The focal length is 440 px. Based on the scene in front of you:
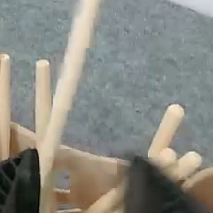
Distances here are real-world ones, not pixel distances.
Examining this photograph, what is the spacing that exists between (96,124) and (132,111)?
0.126 feet

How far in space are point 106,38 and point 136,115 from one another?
0.315 ft

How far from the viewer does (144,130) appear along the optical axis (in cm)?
38.6

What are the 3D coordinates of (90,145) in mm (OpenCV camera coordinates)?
(-13, 32, 364)

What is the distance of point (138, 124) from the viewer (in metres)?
0.388

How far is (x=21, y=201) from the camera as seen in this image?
117 millimetres

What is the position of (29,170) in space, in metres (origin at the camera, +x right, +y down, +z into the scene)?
(-0.021, 0.017, 0.120)

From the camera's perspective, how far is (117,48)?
1.442ft

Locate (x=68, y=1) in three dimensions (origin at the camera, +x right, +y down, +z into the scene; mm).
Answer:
(-38, -106, 440)

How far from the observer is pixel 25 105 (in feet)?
1.172

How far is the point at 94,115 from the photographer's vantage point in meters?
0.381

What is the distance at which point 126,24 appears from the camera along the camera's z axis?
464 millimetres

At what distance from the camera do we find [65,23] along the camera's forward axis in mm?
421

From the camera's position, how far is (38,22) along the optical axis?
413 mm
